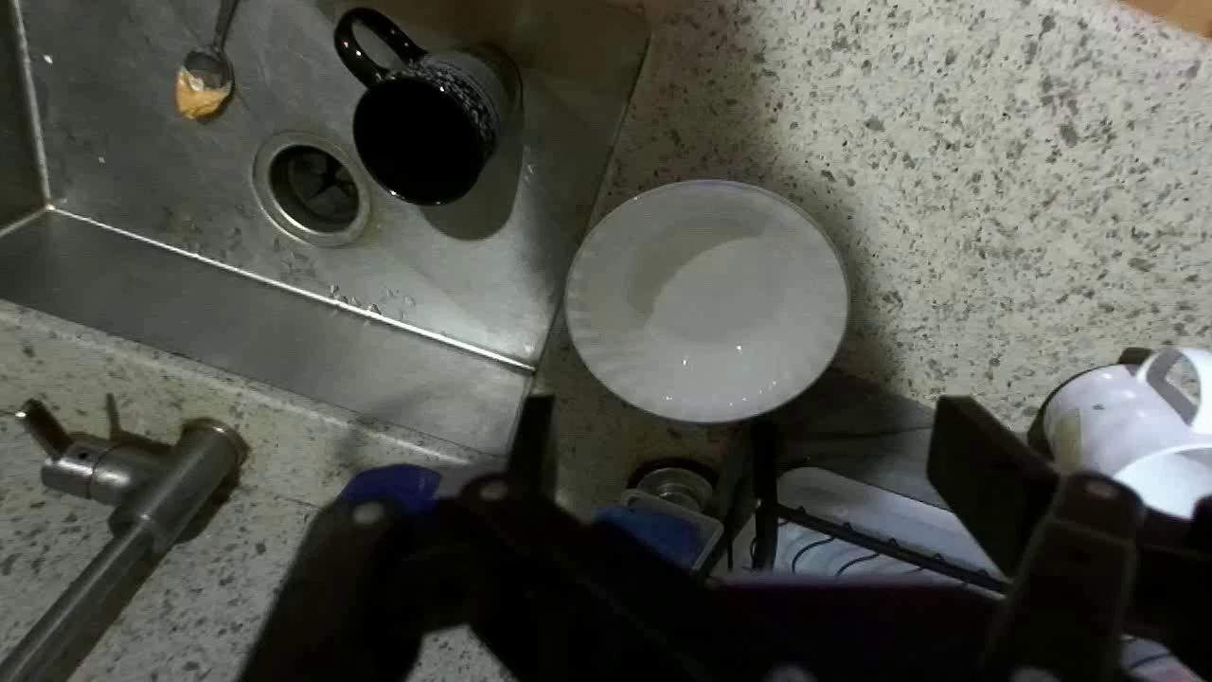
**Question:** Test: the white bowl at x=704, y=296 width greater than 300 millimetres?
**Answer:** nope

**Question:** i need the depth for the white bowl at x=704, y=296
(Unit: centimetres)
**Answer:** about 48.2 centimetres

